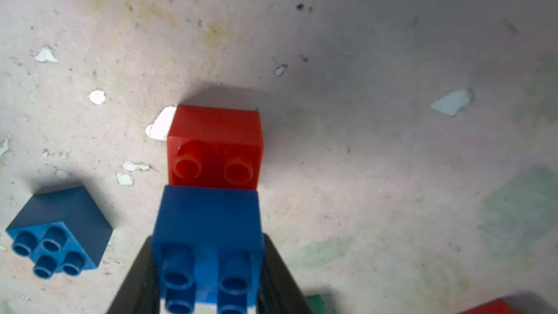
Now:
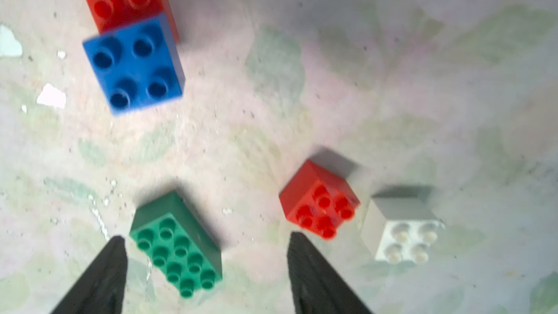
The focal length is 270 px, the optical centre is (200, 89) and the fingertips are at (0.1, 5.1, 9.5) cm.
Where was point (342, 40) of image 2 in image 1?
out of view
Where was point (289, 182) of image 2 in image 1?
[462, 313]
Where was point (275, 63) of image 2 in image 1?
[524, 205]
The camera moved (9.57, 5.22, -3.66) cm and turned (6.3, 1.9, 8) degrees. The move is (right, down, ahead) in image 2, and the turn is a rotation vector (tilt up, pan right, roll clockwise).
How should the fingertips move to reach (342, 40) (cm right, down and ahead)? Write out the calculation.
In image 1: out of view, so can't triangulate
Depth ≈ 14.4 cm
Right of the camera = (x − centre x) × depth / focal length = (342 − 200) × 14.4 / 270 = 7.6 cm
Down from the camera = (y − centre y) × depth / focal length = (40 − 89) × 14.4 / 270 = -2.6 cm
Offset = (right, down, depth) − fingertips = (7.6, -2.6, 14.4) − (0.1, 5.1, 9.5) = (7.5, -7.7, 4.9) cm
Would the fingertips close on that exact spot? no
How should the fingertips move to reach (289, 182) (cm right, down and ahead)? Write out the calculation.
In image 1: (462, 313)
Lens distortion: small
With the camera's turn undone = (462, 313) rotated by (-6.3, -1.9, -8) degrees = (501, 316)
Disparity in x = 501 − 289 = 212 px
Pixels from centre = 501 − 200 = 301 px
Depth = (focal length × move right − pixels from centre × move ahead) / disparity = (270 × 9.57 − 301 × (-3.66)) / 212 = (2583.9 − (-1101.66)) / 212 = 3685.56 / 212 = 17.4 cm
Right of the camera ≈ 5.8 cm
Down from the camera ≈ 5.6 cm
Offset = (right, down, depth) − fingertips = (5.8, 5.6, 17.4) − (0.1, 5.1, 9.5) = (5.7, 0.5, 7.9) cm
Would the fingertips close on that exact spot? no
